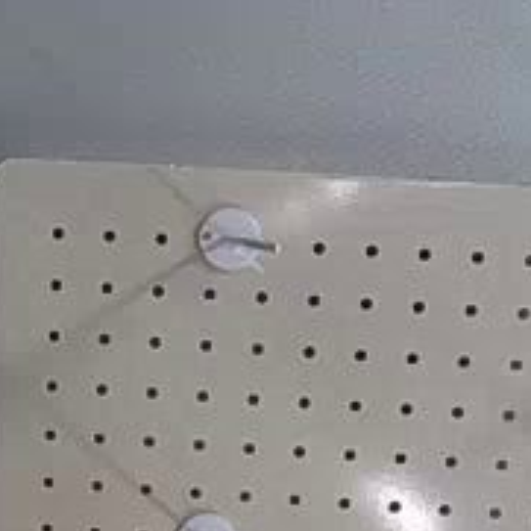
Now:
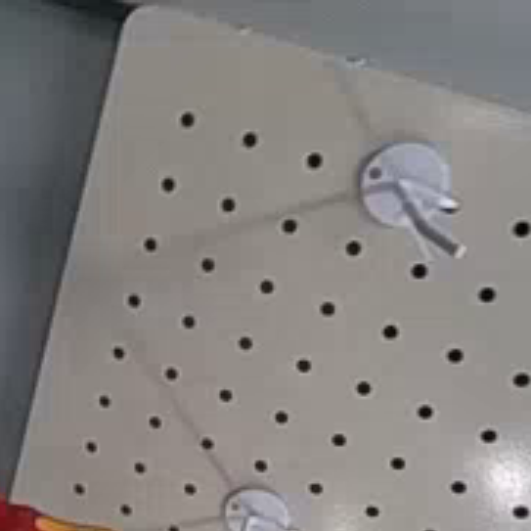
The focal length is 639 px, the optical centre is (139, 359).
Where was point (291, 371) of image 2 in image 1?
[194, 403]
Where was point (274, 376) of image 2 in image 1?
[182, 413]
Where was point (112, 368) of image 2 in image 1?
[48, 449]
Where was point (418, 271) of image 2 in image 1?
[261, 297]
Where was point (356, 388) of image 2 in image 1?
[248, 401]
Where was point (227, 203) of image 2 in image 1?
[105, 287]
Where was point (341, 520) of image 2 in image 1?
[274, 517]
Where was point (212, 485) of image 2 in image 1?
[161, 526]
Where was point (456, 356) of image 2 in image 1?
[310, 352]
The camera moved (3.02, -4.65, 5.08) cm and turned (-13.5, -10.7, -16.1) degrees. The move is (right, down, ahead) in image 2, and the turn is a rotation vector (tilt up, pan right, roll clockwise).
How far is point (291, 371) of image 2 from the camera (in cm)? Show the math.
Match in image 1: (194, 403)
Lens distortion: small
Corrected for the turn = (194, 403) rotated by (13.5, 10.7, 16.1) degrees = (324, 283)
Parallax in y = 283 - 371 = -88 px
Pixels from centre = 283 - 359 = -76 px
Depth = (focal length × move down - pixels from centre × move ahead) / parallax = (639 × (-4.65) - (-76) × 5.08) / (-88) = (-2971.35 - (-386.08)) / (-88) = -2585.27 / (-88) = 29.4 cm
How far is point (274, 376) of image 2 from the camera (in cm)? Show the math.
Match in image 1: (182, 413)
Lens distortion: small
Corrected for the turn = (182, 413) rotated by (13.5, 10.7, 16.1) degrees = (308, 290)
Parallax in y = 290 - 376 = -86 px
Pixels from centre = 290 - 359 = -69 px
Depth = (focal length × move down - pixels from centre × move ahead) / parallax = (639 × (-4.65) - (-69) × 5.08) / (-86) = (-2971.35 - (-350.52)) / (-86) = -2620.83 / (-86) = 30.5 cm
